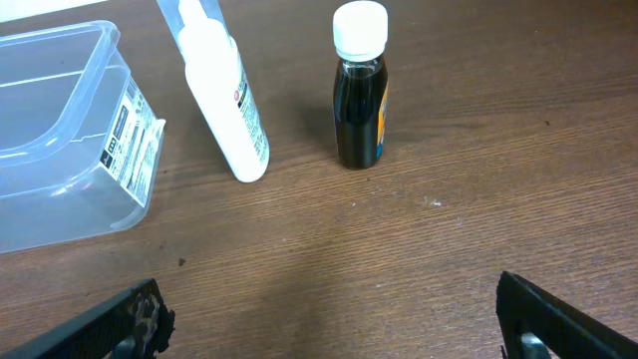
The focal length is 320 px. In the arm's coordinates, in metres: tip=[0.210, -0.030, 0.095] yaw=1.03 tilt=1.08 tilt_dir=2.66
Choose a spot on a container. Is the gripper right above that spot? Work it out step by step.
Container: at (83, 130)
Spot straight below the gripper: (337, 354)
Offset right in the image ≈ -0.146 m
Offset up in the image ≈ 0.111 m
Image right, in the arm's axes = (cos(yaw), sin(yaw)) = (cos(1.03), sin(1.03)) = (0.515, 0.857)
Image up, in the arm's axes = (-sin(yaw), cos(yaw)) = (-0.857, 0.515)
Move = offset right * image right + offset up * image up = -0.146 * (0.515, 0.857) + 0.111 * (-0.857, 0.515) = (-0.170, -0.068) m
Target = tip + move = (0.210, -0.030) + (-0.170, -0.068) = (0.040, -0.098) m
Distance to move = sqrt((-0.170)^2 + (-0.068)^2) = 0.183 m
Lined up (within 0.02 m)? 0.183 >= 0.02, so no
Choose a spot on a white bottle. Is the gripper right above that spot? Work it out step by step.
White bottle: at (215, 75)
Spot straight below the gripper: (337, 354)
Offset right in the image ≈ -0.058 m
Offset up in the image ≈ 0.128 m
Image right, in the arm's axes = (cos(yaw), sin(yaw)) = (cos(1.03), sin(1.03)) = (0.515, 0.857)
Image up, in the arm's axes = (-sin(yaw), cos(yaw)) = (-0.857, 0.515)
Move = offset right * image right + offset up * image up = -0.058 * (0.515, 0.857) + 0.128 * (-0.857, 0.515) = (-0.140, 0.016) m
Target = tip + move = (0.210, -0.030) + (-0.140, 0.016) = (0.070, -0.014) m
Distance to move = sqrt((-0.140)^2 + 0.016^2) = 0.141 m
Lined up (within 0.02 m)? 0.141 >= 0.02, so no
